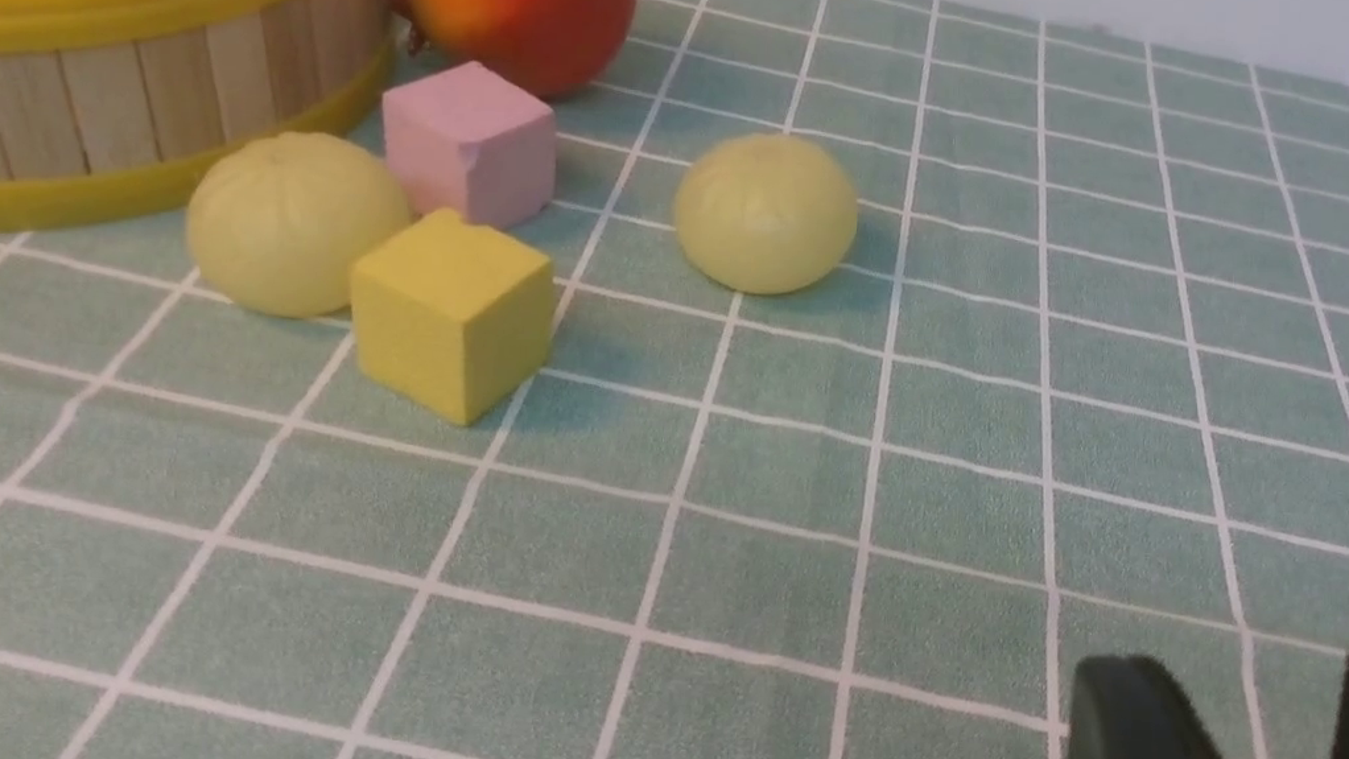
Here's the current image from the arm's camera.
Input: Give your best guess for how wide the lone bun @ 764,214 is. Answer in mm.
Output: 56
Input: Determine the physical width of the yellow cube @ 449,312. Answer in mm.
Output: 55
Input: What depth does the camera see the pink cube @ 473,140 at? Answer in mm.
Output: 342
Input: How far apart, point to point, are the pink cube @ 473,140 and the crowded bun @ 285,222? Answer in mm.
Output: 59
